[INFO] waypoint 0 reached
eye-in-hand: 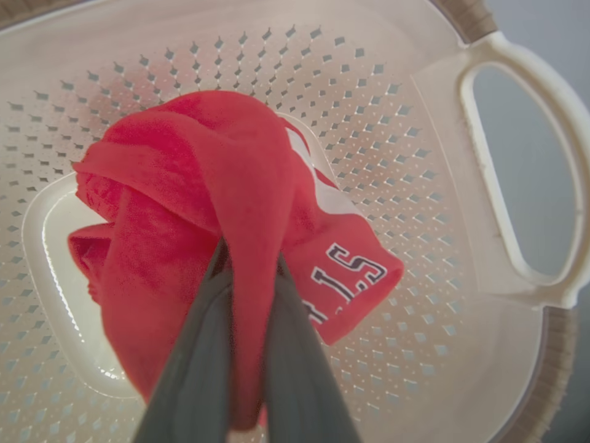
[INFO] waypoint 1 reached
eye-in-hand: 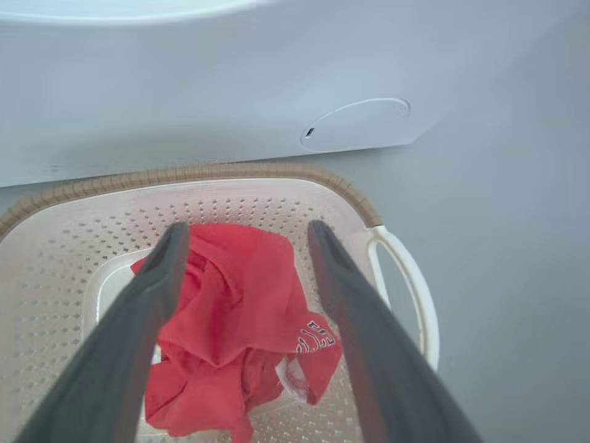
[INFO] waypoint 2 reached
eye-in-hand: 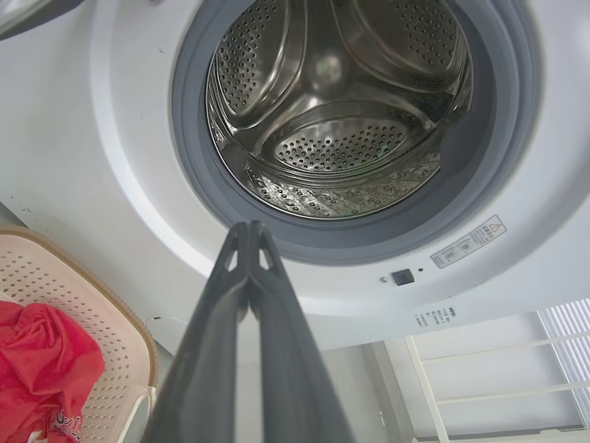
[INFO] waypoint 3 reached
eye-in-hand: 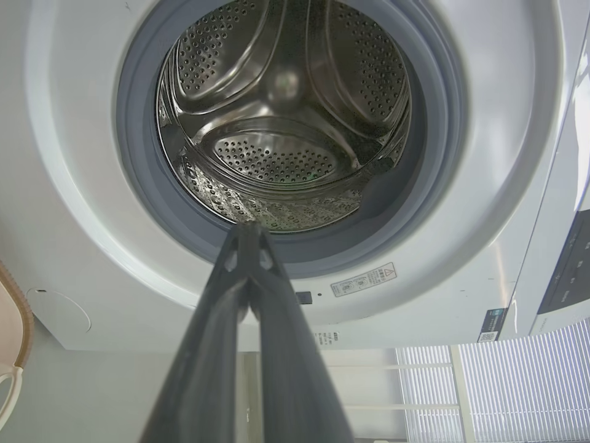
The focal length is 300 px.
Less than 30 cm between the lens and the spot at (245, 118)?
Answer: nope
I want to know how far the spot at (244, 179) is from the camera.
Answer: 76.2 cm
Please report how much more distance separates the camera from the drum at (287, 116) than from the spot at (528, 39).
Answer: 42.1 cm
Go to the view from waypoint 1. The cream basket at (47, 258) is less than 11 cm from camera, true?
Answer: nope
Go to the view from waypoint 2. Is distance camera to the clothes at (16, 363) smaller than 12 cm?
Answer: nope
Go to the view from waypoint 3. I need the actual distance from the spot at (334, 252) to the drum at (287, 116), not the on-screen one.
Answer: 39.7 cm
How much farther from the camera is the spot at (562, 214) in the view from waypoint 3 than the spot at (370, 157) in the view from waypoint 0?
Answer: 10.8 cm
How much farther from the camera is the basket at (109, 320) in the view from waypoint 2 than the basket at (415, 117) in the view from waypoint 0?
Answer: 21.8 cm
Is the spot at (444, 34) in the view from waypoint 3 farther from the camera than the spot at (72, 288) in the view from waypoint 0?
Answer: yep
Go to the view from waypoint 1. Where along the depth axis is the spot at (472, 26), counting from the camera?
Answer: 21.5 cm
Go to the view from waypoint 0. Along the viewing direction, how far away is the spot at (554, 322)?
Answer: 15.2 cm
